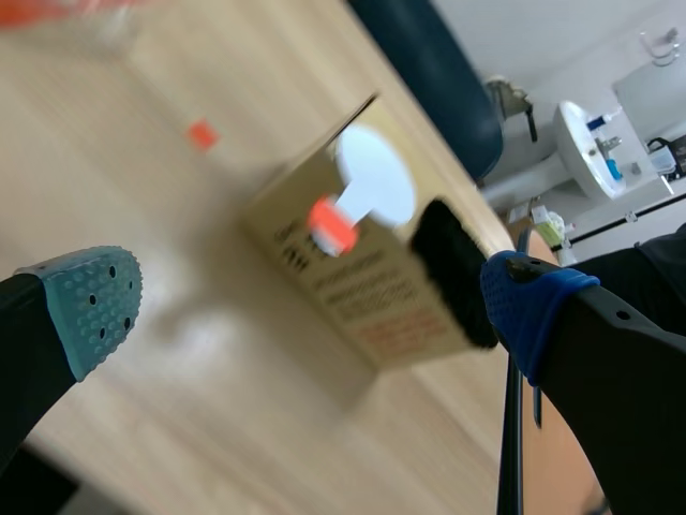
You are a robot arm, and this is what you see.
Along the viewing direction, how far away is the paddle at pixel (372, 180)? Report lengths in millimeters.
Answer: Looks like 261 mm.
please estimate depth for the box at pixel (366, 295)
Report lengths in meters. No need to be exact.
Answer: Roughly 0.30 m.
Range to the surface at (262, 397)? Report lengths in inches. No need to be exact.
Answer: Depth: 11 in.
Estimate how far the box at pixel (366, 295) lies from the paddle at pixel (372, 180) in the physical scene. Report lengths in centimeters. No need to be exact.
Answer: Close to 9 cm.
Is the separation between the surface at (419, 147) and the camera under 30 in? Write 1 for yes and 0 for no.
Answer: 1
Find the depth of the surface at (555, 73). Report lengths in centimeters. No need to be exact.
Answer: 259 cm.
